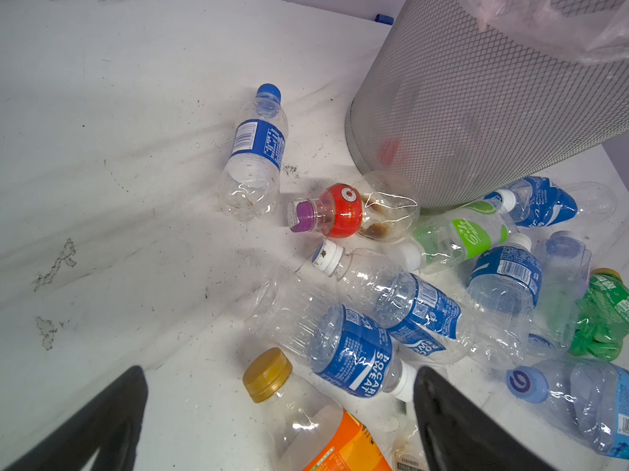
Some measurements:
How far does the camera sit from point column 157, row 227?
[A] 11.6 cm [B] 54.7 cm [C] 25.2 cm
C
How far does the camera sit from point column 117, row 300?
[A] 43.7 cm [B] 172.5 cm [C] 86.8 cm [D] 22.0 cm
D
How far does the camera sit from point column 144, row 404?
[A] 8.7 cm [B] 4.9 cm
A
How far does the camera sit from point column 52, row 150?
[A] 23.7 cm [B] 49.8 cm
A
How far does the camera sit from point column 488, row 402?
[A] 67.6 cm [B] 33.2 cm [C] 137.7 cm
B
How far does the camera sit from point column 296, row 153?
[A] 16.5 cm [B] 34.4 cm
B
